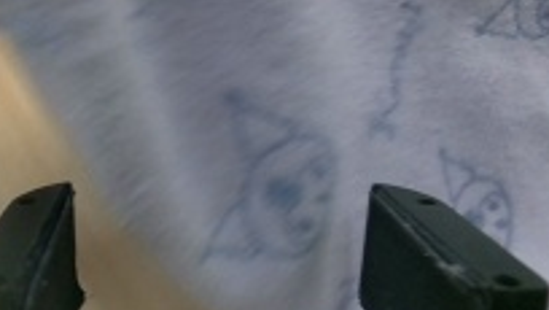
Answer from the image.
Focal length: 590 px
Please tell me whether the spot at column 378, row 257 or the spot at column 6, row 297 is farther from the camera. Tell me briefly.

I'd go with the spot at column 378, row 257.

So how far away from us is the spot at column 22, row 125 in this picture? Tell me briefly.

The camera is 9.5 in from the spot at column 22, row 125.

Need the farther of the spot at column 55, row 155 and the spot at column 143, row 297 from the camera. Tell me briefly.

The spot at column 55, row 155 is the more distant one.

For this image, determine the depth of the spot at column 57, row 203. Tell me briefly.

That's 3.6 in.

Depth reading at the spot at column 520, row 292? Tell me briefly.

That's 2.9 in.

